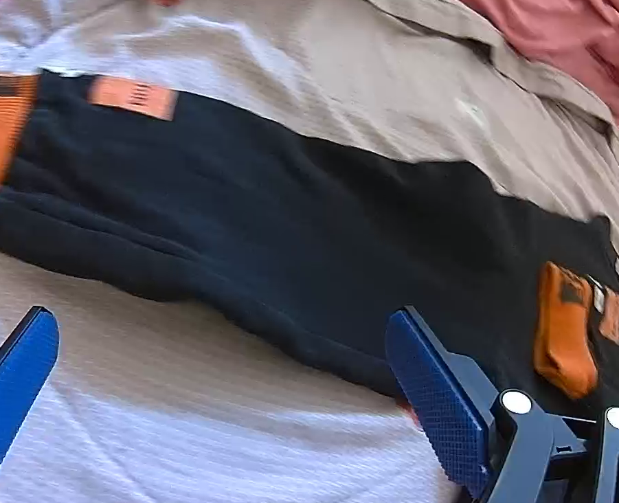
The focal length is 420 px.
Is the spot at pixel <192, 91> nearer to the camera than the spot at pixel <113, 265>, or the other way round?
The spot at pixel <113, 265> is nearer the lens.
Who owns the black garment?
Can't tell from the photo
Which is at a greater distance from the camera, the spot at pixel <185, 29> or the spot at pixel <374, 136>?
the spot at pixel <374, 136>
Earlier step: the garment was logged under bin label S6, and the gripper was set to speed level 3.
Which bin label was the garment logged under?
S6
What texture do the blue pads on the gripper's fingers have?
A fine grid of small bumps
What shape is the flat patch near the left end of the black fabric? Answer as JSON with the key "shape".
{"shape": "rectangle"}
What's the camera depth reading for the white textured cover at pixel <150, 482>?
13.7 centimetres or so.
State how much farther from the camera the spot at pixel <529, 3> is than the spot at pixel <343, 60>.
My estimate is 9.0 centimetres.
